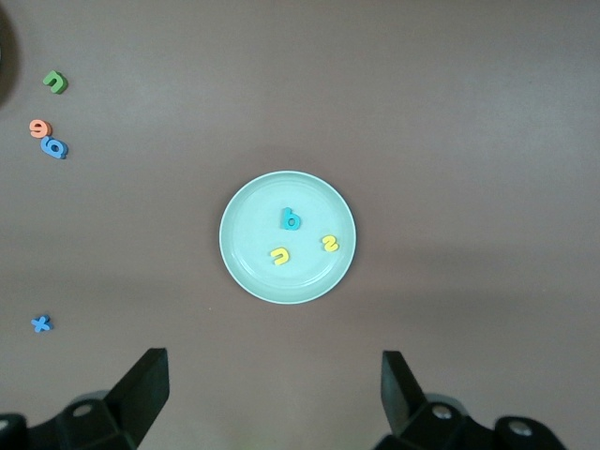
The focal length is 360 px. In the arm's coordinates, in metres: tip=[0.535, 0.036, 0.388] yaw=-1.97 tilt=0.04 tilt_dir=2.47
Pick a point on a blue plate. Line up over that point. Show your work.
Blue plate: pixel (284, 210)
Spot straight below the gripper: (295, 226)
Error right in the picture ~ -0.015 m
Error up in the picture ~ 0.024 m
Picture right, in the arm's axes = (cos(yaw), sin(yaw)) = (cos(-1.97), sin(-1.97)) = (-0.389, -0.921)
Picture up, in the arm's axes = (-sin(yaw), cos(yaw)) = (0.921, -0.389)
Move = error right * picture right + error up * picture up = -0.015 * (-0.389, -0.921) + 0.024 * (0.921, -0.389) = (0.028, 0.004) m
New position = tip + move = (0.535, 0.036) + (0.028, 0.004) = (0.563, 0.040) m
Distance to move = sqrt(0.028**2 + 0.004**2) = 0.028 m
Lined up before the move (within 0.02 m)? 0.028 >= 0.02, so no
